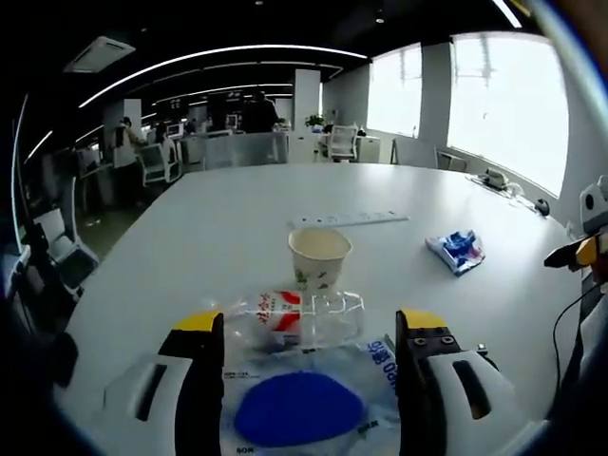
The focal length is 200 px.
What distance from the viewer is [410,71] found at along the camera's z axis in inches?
92.54

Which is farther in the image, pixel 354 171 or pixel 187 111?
pixel 187 111

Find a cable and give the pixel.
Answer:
[499, 180]

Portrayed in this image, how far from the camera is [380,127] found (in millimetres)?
3570

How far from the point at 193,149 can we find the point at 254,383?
5088 mm

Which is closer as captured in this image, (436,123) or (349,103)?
(436,123)

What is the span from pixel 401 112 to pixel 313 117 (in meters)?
1.613

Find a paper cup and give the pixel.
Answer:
(319, 255)

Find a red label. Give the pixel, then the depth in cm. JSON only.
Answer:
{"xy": [294, 318], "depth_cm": 16.8}

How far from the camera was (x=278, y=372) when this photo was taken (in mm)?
150

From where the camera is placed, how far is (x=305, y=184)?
65.2 centimetres

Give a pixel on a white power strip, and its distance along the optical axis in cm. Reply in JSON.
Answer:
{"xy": [350, 219], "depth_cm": 45.0}

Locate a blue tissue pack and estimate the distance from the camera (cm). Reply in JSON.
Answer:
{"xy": [456, 248], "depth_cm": 31.0}

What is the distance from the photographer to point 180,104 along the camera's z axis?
2.360 metres

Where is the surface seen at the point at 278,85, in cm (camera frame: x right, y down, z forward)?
(-91.9, -411.6, 481.6)

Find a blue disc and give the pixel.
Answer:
(297, 408)

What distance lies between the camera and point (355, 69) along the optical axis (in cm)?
386.4

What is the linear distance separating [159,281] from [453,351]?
0.365 metres

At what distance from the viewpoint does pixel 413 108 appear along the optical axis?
8.527 ft

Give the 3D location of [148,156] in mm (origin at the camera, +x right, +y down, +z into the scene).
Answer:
(-2165, -937, 1924)

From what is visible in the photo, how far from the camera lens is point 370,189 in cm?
64.3

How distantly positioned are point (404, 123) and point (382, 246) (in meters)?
3.479
